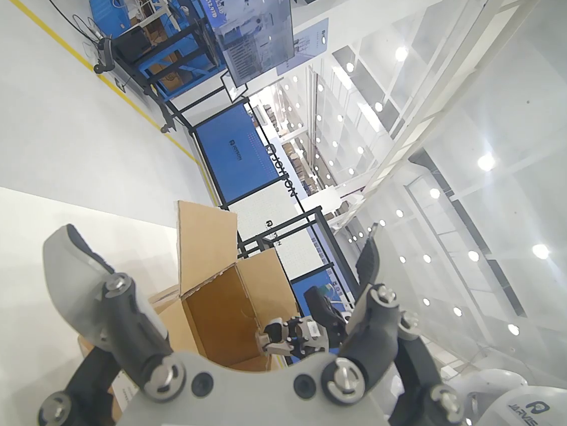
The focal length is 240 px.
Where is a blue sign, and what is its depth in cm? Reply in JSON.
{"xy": [236, 153], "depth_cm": 365.0}
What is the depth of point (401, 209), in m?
6.11
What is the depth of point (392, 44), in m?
4.03
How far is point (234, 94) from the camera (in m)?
3.12
